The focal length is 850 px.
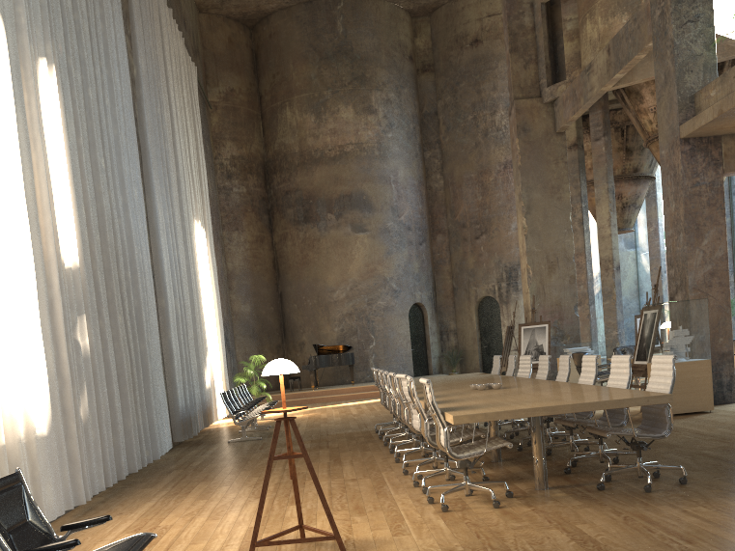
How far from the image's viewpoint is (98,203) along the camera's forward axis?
10.2 metres

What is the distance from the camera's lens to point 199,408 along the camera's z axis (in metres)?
15.9

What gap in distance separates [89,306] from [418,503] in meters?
4.34

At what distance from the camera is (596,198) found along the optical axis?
62.2 ft

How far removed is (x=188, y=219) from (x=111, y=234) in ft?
22.9

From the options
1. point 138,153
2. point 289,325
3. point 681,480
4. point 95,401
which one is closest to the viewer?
point 681,480

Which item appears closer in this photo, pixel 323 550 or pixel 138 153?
pixel 323 550

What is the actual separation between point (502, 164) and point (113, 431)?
751 inches

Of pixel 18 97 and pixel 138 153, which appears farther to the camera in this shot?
pixel 138 153

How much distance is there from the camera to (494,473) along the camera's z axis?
26.1 ft

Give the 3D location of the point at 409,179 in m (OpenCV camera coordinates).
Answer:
(1.26, -2.88, 26.86)

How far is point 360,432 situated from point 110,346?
478 centimetres

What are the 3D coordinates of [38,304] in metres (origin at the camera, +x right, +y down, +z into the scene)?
(-2.89, 0.25, 7.49)

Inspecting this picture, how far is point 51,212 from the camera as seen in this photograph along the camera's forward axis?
8.24m

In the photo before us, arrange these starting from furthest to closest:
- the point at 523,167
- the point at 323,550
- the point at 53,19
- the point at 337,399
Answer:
1. the point at 337,399
2. the point at 523,167
3. the point at 53,19
4. the point at 323,550

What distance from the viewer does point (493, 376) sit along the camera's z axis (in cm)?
1165

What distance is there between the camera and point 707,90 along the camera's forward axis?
12.3 m

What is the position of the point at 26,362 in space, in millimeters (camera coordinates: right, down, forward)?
(-2852, 719, 7048)

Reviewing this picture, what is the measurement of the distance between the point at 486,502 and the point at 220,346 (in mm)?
14266

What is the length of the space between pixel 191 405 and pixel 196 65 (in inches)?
483

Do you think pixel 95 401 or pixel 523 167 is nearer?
pixel 95 401

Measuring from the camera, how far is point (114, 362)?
986cm

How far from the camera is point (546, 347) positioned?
17556 millimetres
